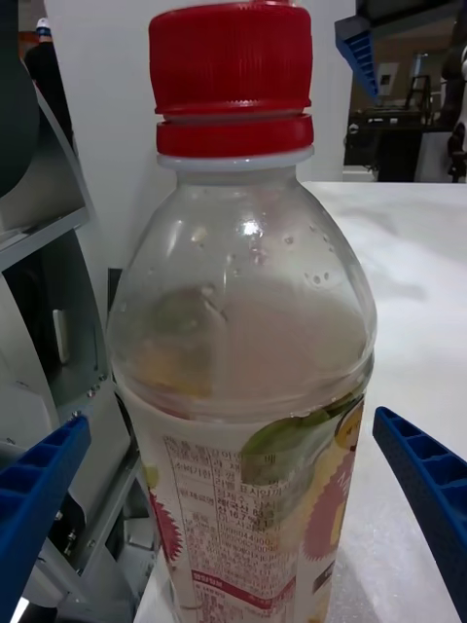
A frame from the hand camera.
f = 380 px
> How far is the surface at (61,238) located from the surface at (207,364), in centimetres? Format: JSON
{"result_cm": 29.2}
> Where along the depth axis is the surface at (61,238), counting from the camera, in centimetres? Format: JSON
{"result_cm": 32.0}
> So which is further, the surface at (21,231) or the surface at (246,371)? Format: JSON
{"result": "surface at (21,231)"}
